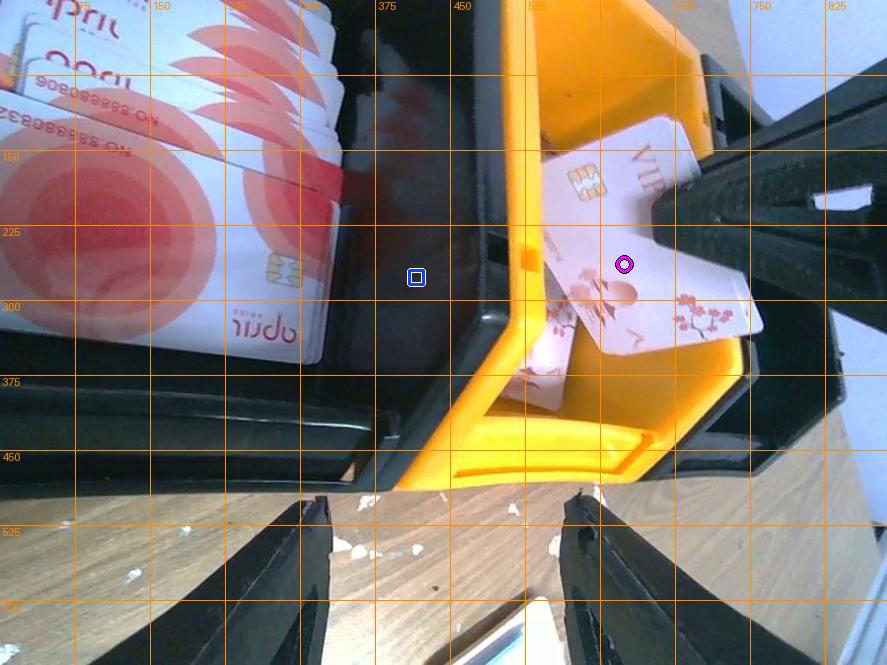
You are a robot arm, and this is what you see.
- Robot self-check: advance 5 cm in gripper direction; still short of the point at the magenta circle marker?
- Yes.
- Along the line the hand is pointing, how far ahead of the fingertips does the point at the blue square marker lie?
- Roughly 6.1 cm ahead of the tips.
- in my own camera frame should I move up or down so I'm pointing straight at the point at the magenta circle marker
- It's up.
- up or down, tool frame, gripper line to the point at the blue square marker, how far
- Estimate: 2.6 cm up.
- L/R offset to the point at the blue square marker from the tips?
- 0.7 cm to the left or so.
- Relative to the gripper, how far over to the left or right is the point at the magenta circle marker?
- Maybe 6.1 cm to the right.
